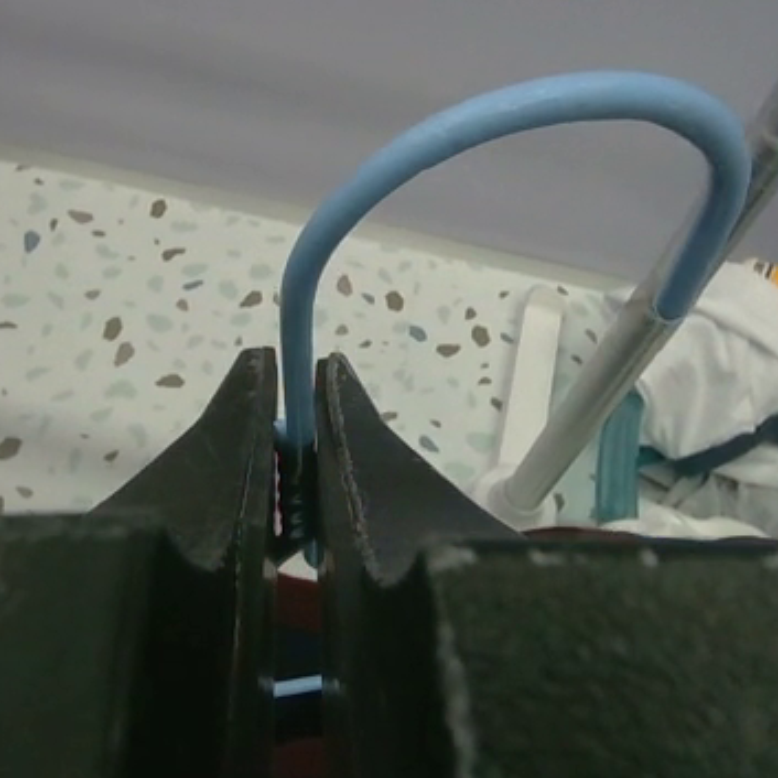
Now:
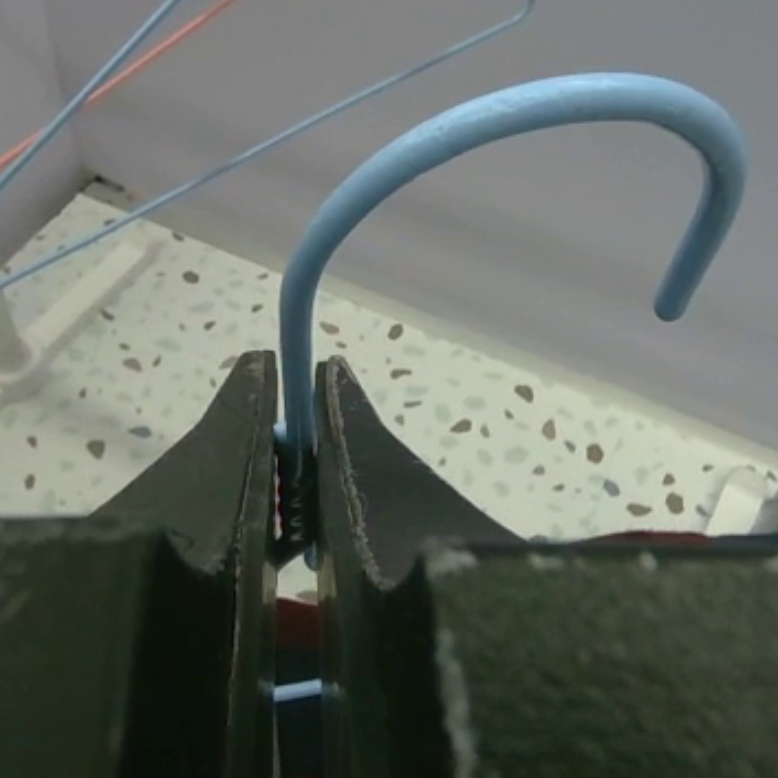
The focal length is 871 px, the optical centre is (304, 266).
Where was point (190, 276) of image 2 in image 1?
out of view
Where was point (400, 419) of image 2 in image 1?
[182, 305]
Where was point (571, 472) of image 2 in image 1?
[375, 325]
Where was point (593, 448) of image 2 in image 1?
[392, 296]
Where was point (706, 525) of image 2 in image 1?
[516, 355]
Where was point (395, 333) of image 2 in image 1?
[158, 210]
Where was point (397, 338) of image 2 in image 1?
[162, 215]
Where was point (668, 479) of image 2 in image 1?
[470, 313]
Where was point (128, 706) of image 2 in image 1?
on the gripper
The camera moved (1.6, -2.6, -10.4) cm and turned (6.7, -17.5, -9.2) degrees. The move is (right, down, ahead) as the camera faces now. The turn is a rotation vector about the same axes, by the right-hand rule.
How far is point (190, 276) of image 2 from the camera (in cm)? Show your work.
Match in image 1: out of view, so can't triangulate
Depth by eye ~ 85.8 cm
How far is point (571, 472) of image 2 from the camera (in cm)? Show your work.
Match in image 1: (375, 325)
Lens distortion: small
Without the rotation = (375, 325) rotated by (-6.7, 17.5, 9.2) degrees = (641, 472)
Disparity in x = 641 - 571 = 70 px
Pixels from centre = 641 - 304 = 337 px
Depth = (focal length * move right - pixels from centre * move ahead) / disparity = (871 * 1.6 - 337 * (-10.4)) / 70 = (1393.6 - (-3504.8)) / 70 = 4898.4 / 70 = 70.0 cm
